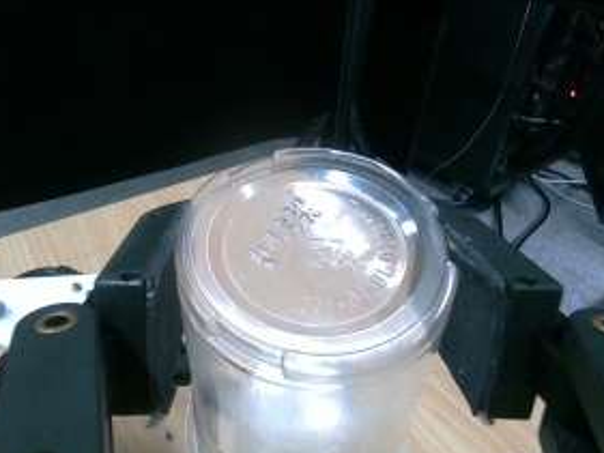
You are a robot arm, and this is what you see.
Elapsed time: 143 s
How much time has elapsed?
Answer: 143 s
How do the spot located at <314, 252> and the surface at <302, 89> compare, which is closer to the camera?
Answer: The spot located at <314, 252>
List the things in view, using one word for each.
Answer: Container, gripper, table, cables, floor
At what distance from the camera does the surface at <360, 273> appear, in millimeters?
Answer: 80 mm
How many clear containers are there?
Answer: One
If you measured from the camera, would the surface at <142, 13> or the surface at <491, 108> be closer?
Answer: The surface at <142, 13>
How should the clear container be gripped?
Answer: Gently, by its sides
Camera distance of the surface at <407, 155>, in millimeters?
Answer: 1577 mm
